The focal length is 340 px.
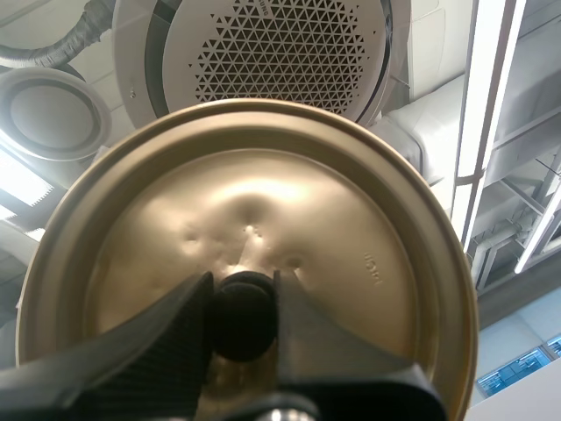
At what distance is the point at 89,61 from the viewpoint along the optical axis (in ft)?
3.784

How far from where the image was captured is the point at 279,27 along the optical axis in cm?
94.3

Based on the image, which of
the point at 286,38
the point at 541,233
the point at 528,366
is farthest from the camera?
the point at 528,366

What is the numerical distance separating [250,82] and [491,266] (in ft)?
14.547

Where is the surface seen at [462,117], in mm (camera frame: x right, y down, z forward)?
(832, -439, 1605)

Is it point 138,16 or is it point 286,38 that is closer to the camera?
point 138,16

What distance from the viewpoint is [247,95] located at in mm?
1046

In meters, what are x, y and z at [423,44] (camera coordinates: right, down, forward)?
(0.577, -0.697, 1.424)

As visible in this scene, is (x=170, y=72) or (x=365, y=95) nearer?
(x=170, y=72)

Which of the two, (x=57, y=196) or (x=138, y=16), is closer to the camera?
(x=138, y=16)

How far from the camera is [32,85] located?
910 millimetres

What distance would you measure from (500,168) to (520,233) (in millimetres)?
2126

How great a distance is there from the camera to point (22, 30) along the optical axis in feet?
4.527

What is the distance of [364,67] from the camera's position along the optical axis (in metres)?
1.162

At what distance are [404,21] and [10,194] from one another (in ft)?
4.472

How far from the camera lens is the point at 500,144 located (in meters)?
2.070

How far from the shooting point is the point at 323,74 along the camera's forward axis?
1099 mm

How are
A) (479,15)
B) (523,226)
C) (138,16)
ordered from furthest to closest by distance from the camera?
(523,226) > (479,15) > (138,16)

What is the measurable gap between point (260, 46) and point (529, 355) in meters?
5.270

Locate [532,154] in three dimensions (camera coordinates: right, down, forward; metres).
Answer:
(1.690, -0.377, 2.320)

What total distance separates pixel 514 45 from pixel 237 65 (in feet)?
3.774

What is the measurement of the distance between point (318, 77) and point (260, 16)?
274mm

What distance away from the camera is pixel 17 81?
0.891m
